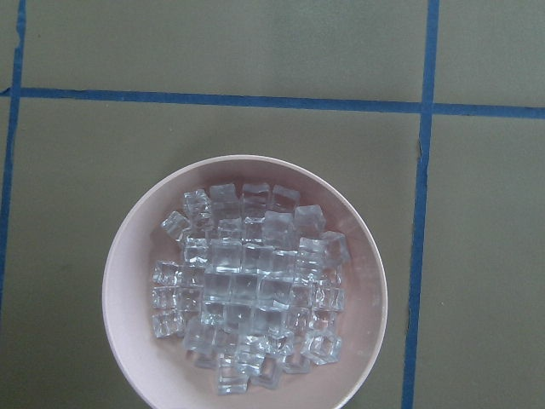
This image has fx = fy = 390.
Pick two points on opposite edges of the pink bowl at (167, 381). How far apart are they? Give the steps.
True size ~ 20.1 cm
Edges: (103, 282), (385, 282)
Size in pixels = 385 - 103 = 282 px
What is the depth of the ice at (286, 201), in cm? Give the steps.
True size ~ 2.3 cm
Edges: (271, 196), (297, 205)
Size in pixels = sqrt((297 - 271)**2 + (205 - 196)**2) = 28 px
Distance from the camera = focal length * true size / size in pixels = 390 * 2.3 / 28 = 32.0 cm
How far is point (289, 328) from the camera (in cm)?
32.3
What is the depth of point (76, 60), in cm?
39.5
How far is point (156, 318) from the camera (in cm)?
33.2
